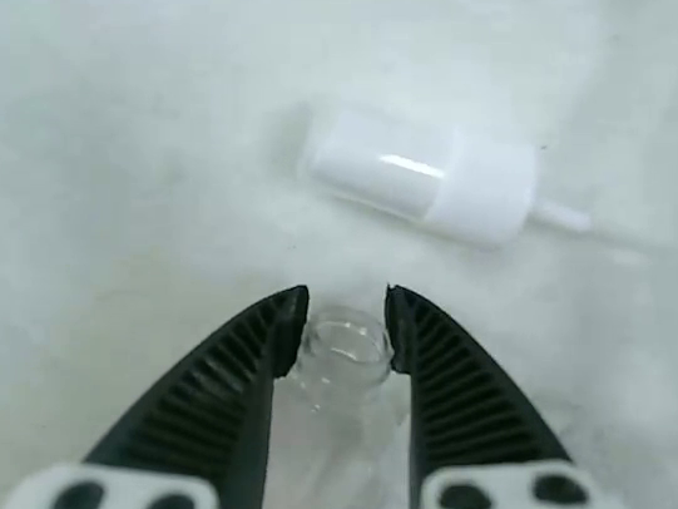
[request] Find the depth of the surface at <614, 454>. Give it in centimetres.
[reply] 14.0
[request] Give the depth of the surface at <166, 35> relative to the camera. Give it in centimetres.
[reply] 12.1
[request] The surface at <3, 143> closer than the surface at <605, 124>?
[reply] no
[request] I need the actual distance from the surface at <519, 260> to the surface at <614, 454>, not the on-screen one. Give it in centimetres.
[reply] 5.8
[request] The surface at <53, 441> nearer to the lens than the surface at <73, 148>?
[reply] no
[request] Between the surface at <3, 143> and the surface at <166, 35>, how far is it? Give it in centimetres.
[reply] 4.9
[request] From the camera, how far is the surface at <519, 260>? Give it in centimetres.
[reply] 12.6
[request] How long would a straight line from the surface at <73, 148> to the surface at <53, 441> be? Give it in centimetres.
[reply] 8.8
